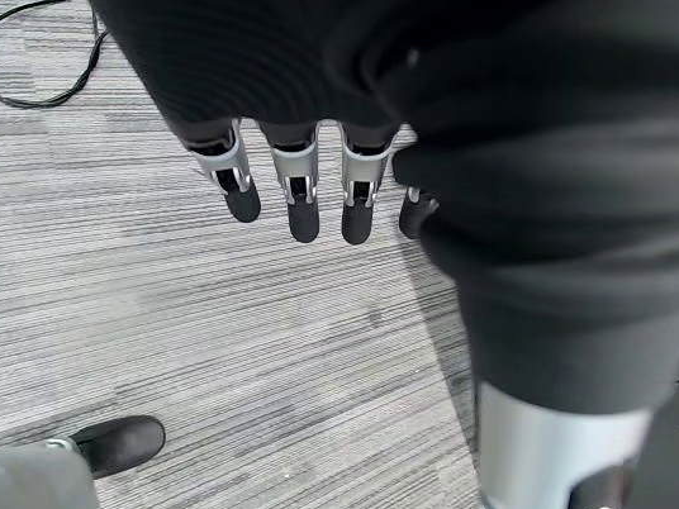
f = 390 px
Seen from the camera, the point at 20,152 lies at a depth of 57.4 cm.
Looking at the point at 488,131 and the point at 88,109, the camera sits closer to the point at 488,131.
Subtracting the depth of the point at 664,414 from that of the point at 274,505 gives 11.2 cm.
